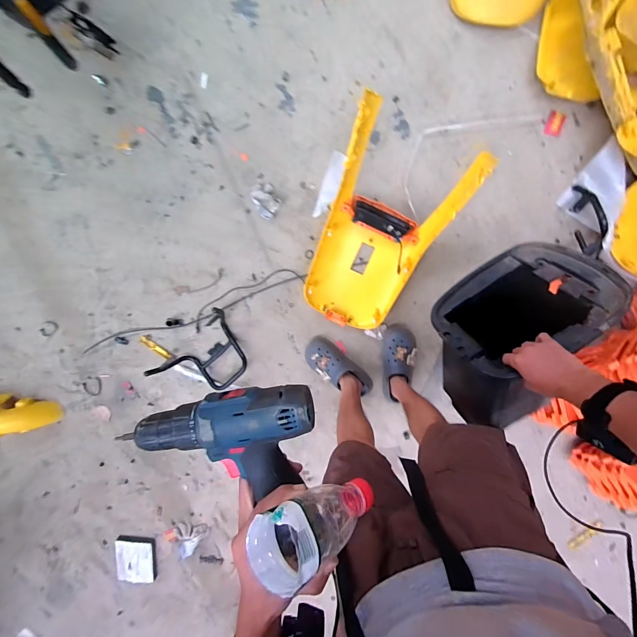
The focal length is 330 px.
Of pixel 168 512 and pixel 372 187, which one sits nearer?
pixel 372 187

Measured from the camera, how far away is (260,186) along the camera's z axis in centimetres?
109.2

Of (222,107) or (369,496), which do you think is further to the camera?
(222,107)

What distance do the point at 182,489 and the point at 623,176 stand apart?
180.4 centimetres

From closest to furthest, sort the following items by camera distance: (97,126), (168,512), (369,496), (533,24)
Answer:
(369,496) → (533,24) → (97,126) → (168,512)

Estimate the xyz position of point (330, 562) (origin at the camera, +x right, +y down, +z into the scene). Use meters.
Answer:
(0.012, 0.216, 0.300)

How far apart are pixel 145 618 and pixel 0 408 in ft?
3.236

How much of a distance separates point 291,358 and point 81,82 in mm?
1141

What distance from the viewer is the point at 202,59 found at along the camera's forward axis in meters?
1.048

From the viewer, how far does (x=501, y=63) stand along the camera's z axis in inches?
37.68

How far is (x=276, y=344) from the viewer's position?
3.907 ft

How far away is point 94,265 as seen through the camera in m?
1.165

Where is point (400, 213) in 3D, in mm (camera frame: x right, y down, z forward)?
(264, -335, 1025)

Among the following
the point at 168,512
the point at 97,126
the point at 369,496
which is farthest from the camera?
the point at 168,512

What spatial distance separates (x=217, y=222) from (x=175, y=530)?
1168 mm

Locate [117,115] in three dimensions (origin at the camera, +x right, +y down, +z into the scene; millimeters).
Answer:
(-664, -676, 1094)

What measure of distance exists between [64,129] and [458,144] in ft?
4.294

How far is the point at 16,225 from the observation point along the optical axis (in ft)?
3.776

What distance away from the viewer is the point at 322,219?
3.604 ft

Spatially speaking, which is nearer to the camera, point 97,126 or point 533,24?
point 533,24

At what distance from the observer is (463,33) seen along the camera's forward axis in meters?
0.958

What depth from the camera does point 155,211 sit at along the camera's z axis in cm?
112.5

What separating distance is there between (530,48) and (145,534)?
2114mm
